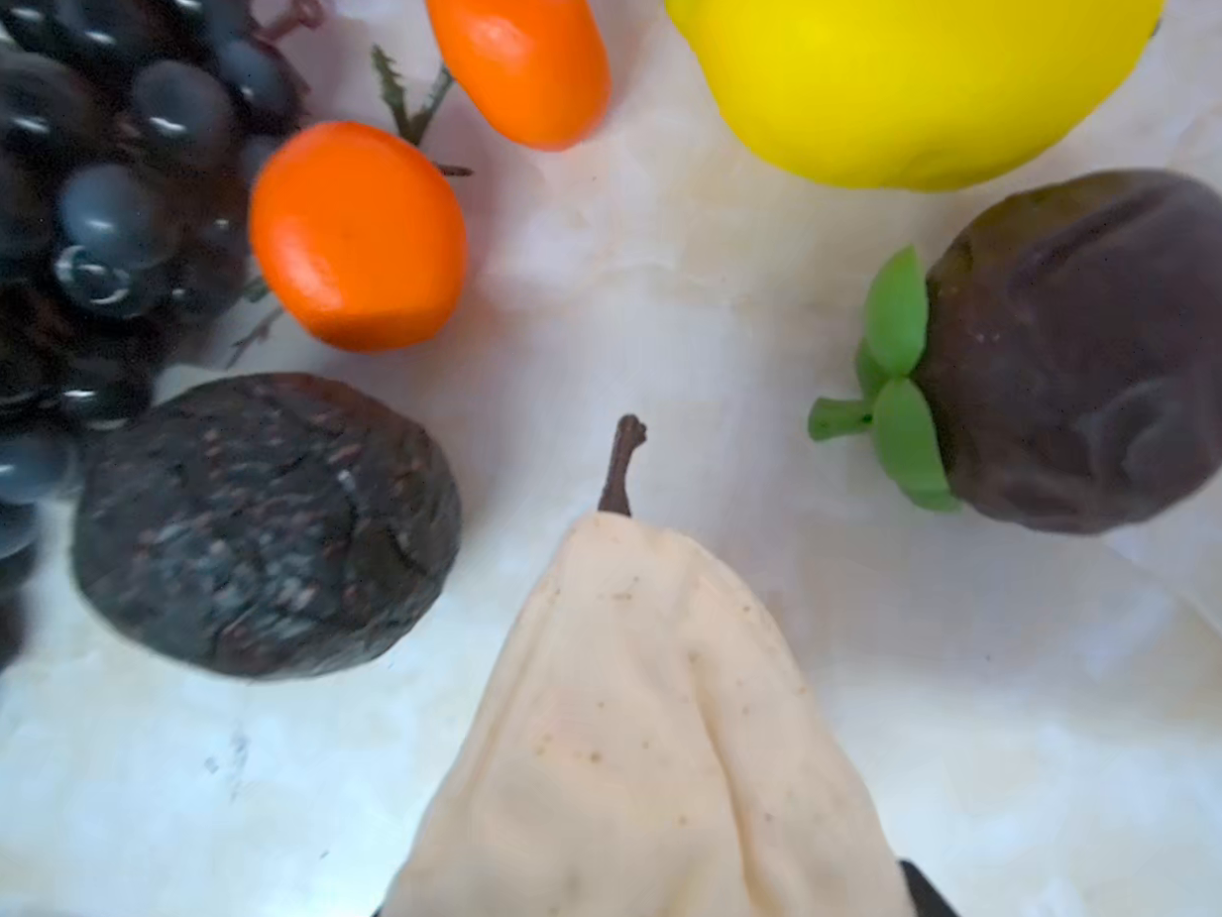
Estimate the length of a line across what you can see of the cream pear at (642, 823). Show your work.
Physical span ~ 5.0 cm
Opposite edges: (420, 823), (879, 823)
Span in the image = 879 - 420 = 459 px
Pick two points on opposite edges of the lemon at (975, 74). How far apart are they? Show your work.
Physical span ~ 7.6 cm
Opposite edges: (704, 74), (1130, 74)
Span in the image = 1130 - 704 = 426 px
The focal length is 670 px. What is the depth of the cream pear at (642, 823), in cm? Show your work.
Distance from the camera = focal length * physical span / span in the image = 670 * 5.0 / 459 = 7.3 cm
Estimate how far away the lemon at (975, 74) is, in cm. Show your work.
Distance from the camera = focal length * physical span / span in the image = 670 * 7.6 / 426 = 12.0 cm
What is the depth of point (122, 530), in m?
0.110
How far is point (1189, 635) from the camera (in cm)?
14.9
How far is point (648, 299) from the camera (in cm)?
15.9
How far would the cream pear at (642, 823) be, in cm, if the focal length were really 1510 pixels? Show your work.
Distance from the camera = focal length * physical span / span in the image = 1510 * 5.0 / 459 = 16.4 cm
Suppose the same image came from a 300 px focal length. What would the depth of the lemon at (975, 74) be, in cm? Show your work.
Distance from the camera = focal length * physical span / span in the image = 300 * 7.6 / 426 = 5.4 cm
